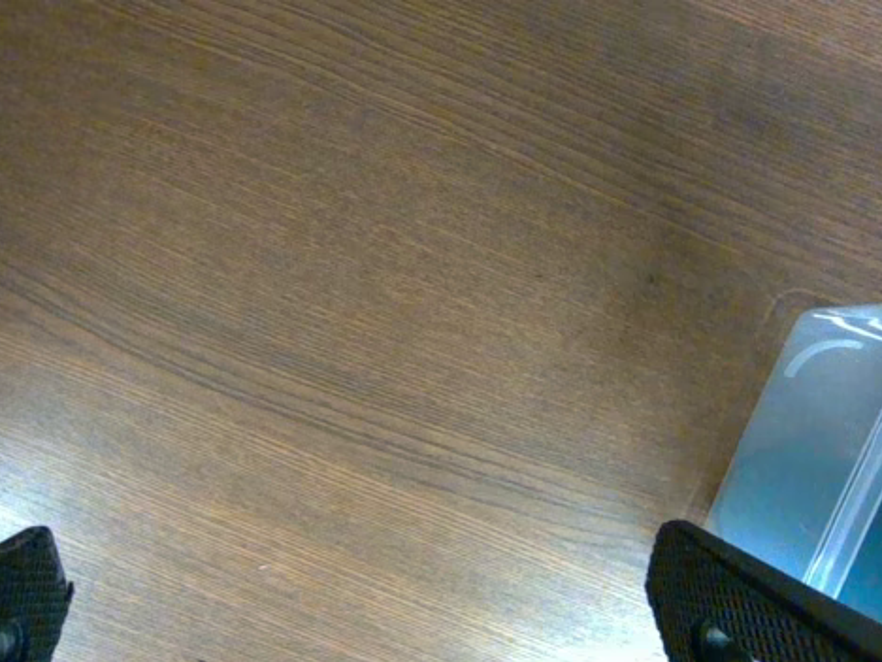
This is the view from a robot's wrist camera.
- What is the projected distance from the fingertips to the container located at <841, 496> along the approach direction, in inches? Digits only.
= 3.7
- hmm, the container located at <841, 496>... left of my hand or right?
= right
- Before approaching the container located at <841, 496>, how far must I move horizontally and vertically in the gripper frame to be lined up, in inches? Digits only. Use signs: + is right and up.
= [6.6, -2.7]
